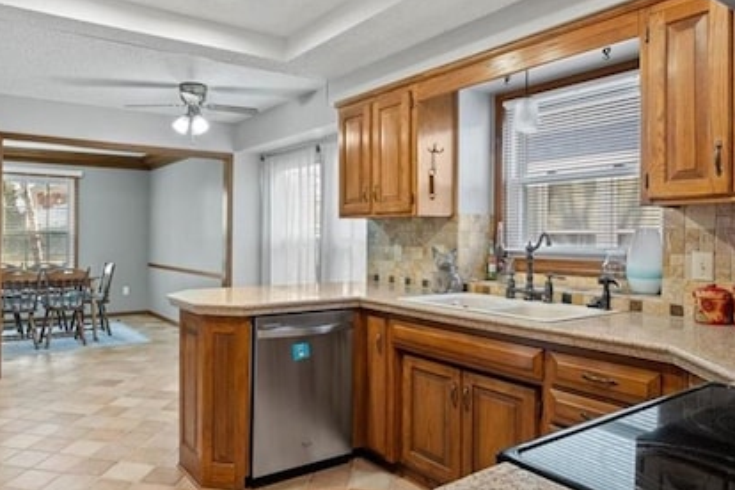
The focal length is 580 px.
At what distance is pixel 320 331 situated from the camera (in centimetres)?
292

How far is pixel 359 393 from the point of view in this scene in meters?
3.08

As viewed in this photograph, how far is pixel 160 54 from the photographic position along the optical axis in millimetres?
3661

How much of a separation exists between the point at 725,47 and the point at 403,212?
1.68 m

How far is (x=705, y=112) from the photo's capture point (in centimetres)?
225

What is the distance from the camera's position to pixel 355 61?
362cm

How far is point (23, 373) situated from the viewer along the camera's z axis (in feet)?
15.8

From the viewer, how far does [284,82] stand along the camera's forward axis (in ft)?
14.7

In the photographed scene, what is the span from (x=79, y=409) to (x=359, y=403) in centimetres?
216

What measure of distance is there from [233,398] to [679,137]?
213cm

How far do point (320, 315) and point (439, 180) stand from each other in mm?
1095

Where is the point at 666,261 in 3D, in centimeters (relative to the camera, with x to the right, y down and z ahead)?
(123, 7, 259)

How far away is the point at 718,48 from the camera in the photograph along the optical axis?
7.17 ft

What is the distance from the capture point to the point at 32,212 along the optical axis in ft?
25.5

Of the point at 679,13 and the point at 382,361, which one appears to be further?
the point at 382,361

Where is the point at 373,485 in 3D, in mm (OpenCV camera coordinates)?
(22, 1173, 2835)

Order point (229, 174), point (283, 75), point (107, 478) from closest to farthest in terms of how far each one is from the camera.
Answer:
point (107, 478) → point (283, 75) → point (229, 174)

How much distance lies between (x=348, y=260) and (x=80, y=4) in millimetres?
2783

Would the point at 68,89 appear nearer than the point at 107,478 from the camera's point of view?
No

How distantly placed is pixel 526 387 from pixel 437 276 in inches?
49.0

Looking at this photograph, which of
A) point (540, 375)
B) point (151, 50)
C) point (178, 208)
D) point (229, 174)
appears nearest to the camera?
point (540, 375)

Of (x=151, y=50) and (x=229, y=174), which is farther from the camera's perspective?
(x=229, y=174)

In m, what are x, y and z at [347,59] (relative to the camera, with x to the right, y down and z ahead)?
(-0.14, -1.13, 3.58)
